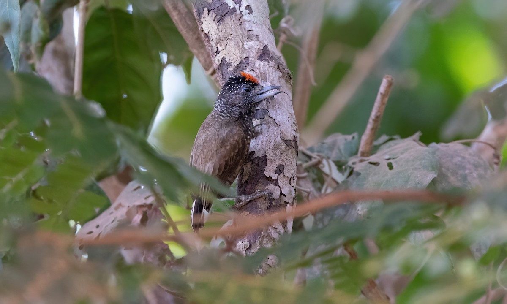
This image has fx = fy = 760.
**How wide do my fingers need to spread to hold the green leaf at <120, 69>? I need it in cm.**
5.0 cm

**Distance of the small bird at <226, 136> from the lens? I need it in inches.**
15.8 in

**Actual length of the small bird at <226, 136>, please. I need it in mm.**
87 mm

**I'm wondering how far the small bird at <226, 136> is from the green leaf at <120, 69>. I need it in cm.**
10.8 cm

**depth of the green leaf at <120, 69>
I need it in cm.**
47.2 cm

